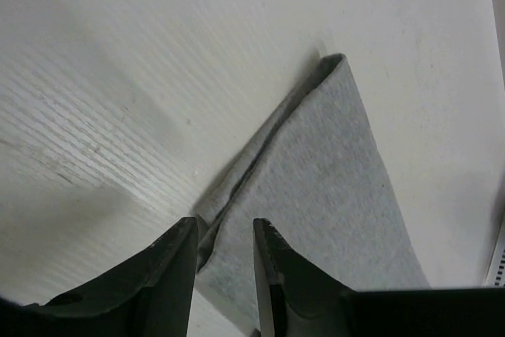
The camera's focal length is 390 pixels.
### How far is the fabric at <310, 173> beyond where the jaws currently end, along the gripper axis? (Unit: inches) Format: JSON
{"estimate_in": 3.3}

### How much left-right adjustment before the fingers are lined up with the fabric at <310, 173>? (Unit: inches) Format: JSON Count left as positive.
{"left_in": -2.1}

